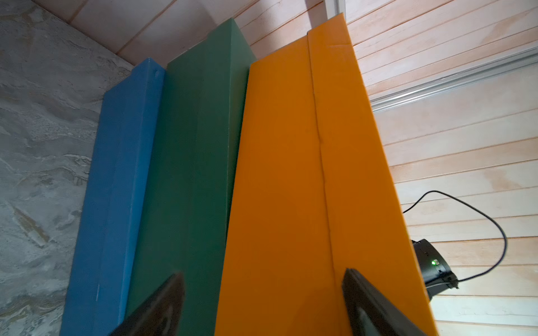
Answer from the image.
Work out how the tool tip must move in its own frame to touch the orange box near (316, 218). Answer in inches. Return JSON. Positive means right and down and forward.
Answer:
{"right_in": 1.3, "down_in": -0.4, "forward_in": 1.2}
